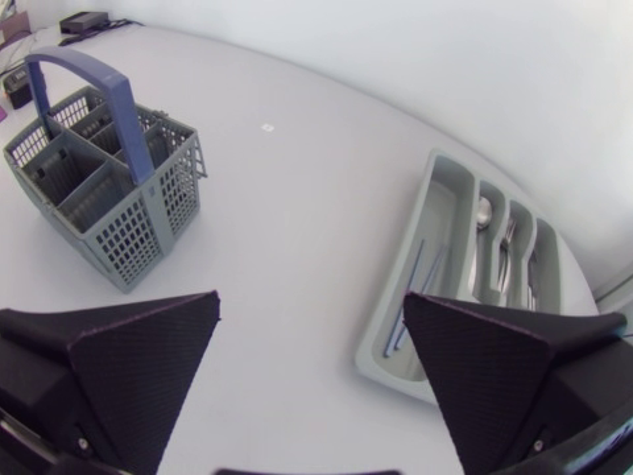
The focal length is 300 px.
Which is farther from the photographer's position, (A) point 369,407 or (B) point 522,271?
(B) point 522,271

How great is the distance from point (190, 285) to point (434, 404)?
0.908 feet

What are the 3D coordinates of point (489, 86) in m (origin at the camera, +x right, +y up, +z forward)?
(0.359, 0.306, 0.486)

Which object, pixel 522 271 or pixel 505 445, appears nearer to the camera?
pixel 505 445

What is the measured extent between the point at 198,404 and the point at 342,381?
140mm

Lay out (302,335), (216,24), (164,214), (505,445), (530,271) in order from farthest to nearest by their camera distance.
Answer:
(216,24)
(530,271)
(302,335)
(164,214)
(505,445)

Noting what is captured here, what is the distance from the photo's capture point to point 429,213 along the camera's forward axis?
0.43 metres

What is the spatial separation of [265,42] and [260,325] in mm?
664

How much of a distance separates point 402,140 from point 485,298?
33.1cm

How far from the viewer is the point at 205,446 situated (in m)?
0.21

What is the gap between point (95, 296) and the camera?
256 millimetres

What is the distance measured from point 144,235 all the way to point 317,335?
196mm

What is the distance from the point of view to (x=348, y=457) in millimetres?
230

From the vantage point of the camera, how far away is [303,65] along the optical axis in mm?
634

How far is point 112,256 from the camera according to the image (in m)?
0.22

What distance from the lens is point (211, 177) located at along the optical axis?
38.3cm

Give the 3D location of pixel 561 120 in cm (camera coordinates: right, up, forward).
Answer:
(52.5, 24.1, 44.5)

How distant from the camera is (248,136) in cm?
44.4

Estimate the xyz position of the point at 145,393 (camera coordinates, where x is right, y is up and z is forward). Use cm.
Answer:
(-4.1, -3.8, 5.6)

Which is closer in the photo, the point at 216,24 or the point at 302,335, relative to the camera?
the point at 302,335

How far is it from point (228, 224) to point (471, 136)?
1.821 feet

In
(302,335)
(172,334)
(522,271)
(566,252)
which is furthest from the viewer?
(566,252)

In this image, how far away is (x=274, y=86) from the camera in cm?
55.1
